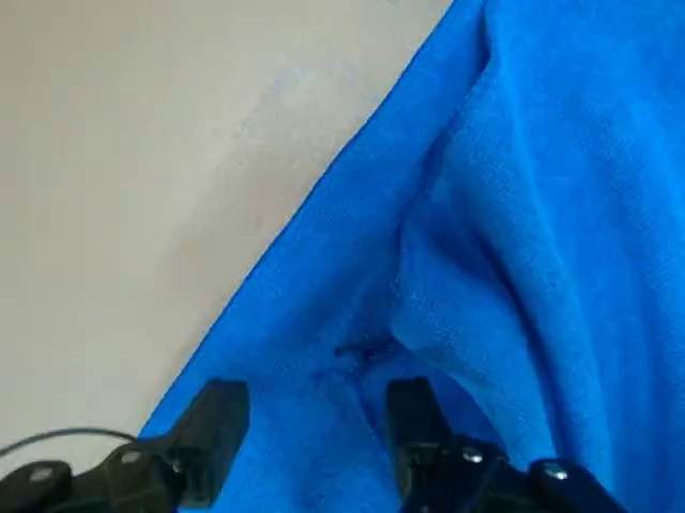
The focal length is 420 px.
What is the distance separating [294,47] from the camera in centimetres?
16.7

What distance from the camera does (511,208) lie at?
0.510 ft

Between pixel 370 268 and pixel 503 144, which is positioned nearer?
pixel 503 144

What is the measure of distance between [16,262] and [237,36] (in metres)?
0.135

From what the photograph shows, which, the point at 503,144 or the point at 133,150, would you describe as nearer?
the point at 503,144

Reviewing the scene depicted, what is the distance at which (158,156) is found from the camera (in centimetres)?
17.2

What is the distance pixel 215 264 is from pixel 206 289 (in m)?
0.012

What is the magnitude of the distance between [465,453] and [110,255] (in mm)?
161

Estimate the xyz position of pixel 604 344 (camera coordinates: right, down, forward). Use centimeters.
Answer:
(11.7, 3.8, 18.5)

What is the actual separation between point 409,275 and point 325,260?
1.41 inches

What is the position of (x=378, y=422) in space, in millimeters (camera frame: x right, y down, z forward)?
(15, 74, 190)

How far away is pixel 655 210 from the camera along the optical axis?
6.88 inches

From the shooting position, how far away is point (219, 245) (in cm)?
17.9

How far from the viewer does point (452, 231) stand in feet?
0.563

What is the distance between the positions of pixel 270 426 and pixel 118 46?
17.4cm

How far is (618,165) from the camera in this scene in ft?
0.564

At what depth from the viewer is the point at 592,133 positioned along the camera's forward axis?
0.170 m

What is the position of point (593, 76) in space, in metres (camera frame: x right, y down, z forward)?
(0.101, -0.075, 0.167)

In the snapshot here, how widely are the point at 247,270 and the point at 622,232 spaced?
0.534ft

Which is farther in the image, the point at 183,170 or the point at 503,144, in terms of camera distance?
the point at 183,170

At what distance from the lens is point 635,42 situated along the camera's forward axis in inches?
6.49
